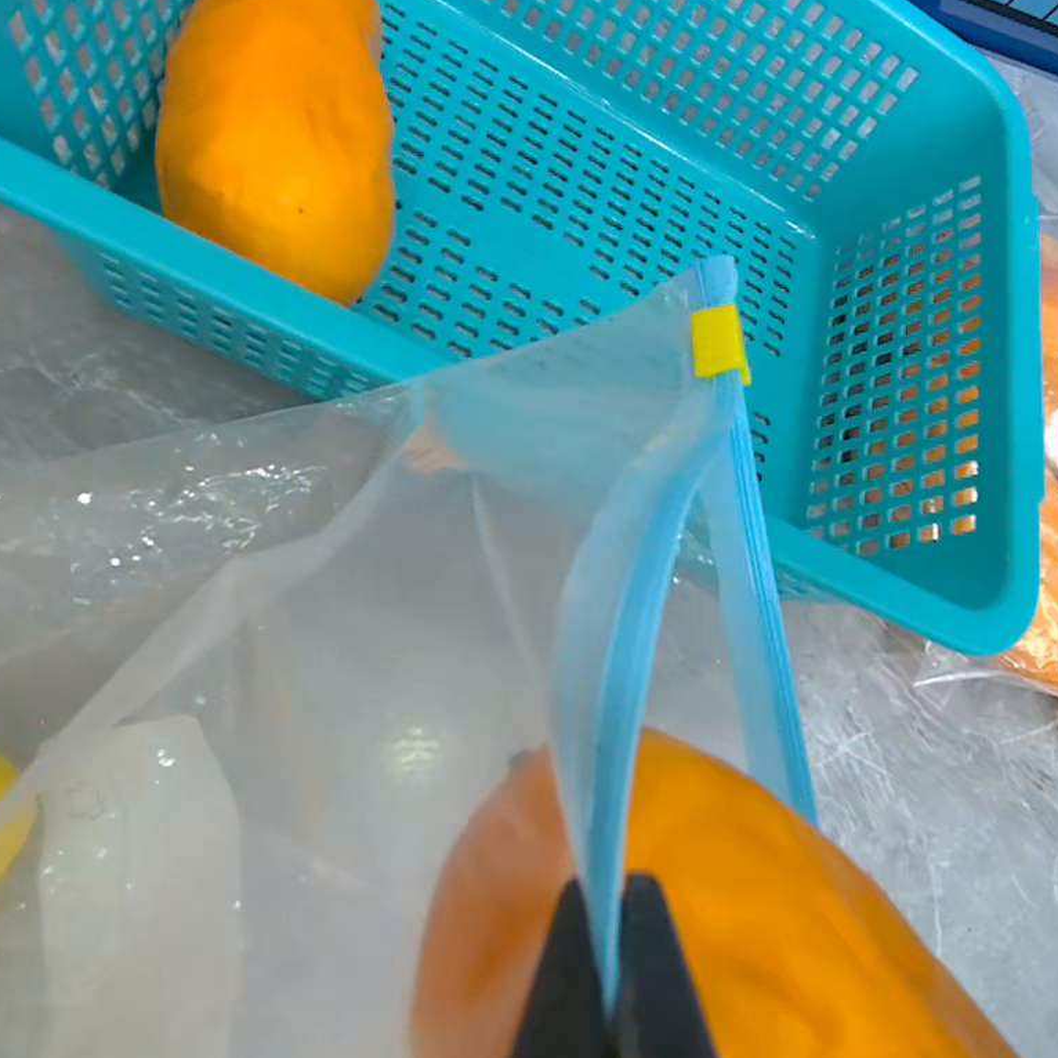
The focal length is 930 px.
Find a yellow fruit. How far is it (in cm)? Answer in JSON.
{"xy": [272, 107], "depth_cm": 28.6}
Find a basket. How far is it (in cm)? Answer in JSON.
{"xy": [667, 89], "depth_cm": 43.8}
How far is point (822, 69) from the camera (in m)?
0.423
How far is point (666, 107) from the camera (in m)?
0.448
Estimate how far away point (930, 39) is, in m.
0.407
